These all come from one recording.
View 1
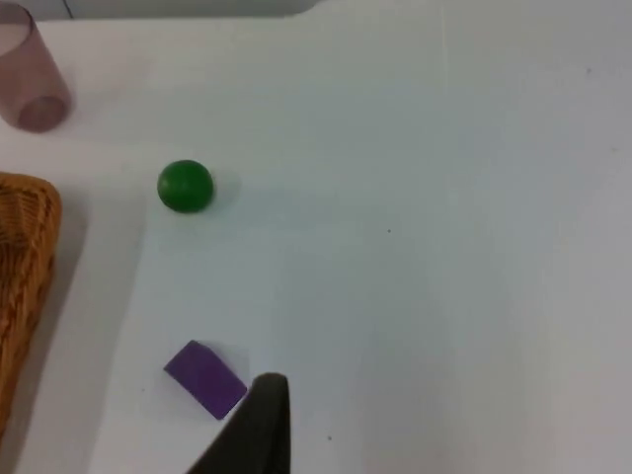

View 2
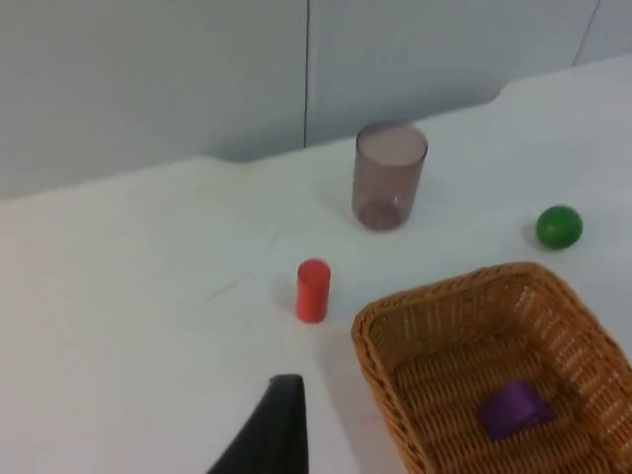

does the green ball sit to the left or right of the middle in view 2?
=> right
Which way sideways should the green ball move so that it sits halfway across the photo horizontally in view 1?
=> right
